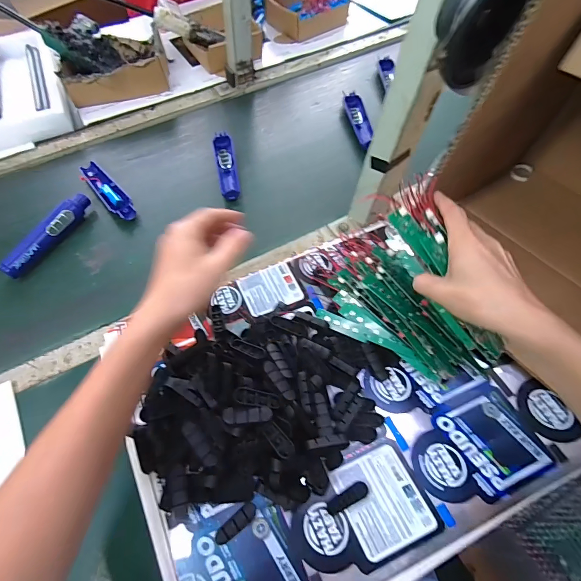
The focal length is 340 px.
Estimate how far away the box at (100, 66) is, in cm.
74.2
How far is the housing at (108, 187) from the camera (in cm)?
60.3
